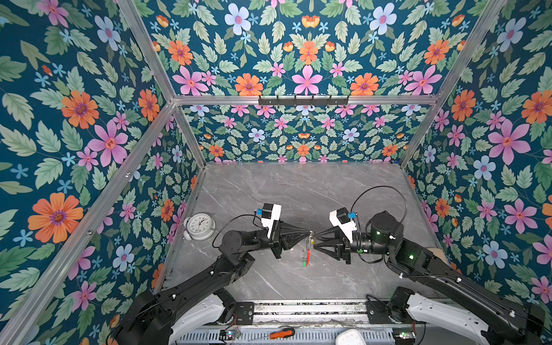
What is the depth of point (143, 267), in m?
0.802
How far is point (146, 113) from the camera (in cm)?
81.6
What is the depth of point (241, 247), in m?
0.522
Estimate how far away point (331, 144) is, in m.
1.173
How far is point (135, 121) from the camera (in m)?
0.759
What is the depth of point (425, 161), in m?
1.085
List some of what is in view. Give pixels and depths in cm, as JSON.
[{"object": "aluminium front rail", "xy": [338, 313], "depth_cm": 76.3}, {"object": "white alarm clock", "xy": [197, 226], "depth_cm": 92.7}]
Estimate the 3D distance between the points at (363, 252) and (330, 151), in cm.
74.6
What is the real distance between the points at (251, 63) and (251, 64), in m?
0.008
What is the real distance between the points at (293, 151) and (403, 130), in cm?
59.0
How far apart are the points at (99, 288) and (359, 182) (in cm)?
112.0
